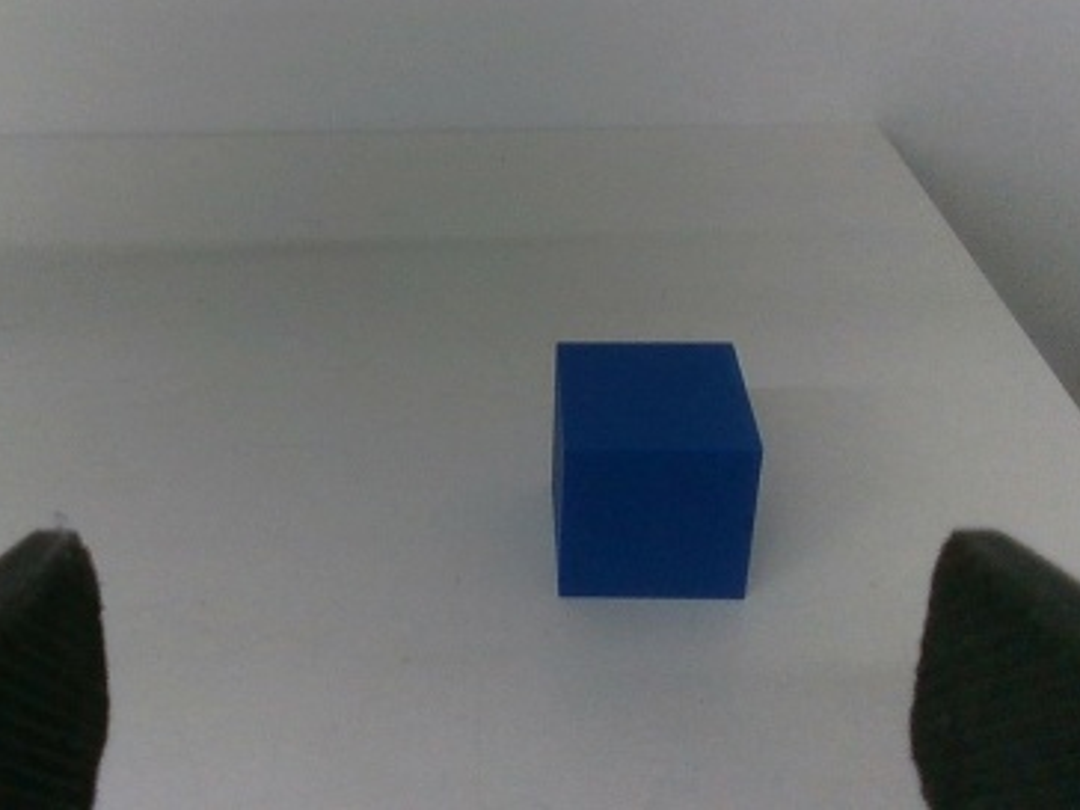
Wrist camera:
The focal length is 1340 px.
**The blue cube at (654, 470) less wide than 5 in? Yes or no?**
Yes

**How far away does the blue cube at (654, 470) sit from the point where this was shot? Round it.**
Approx. 13 in

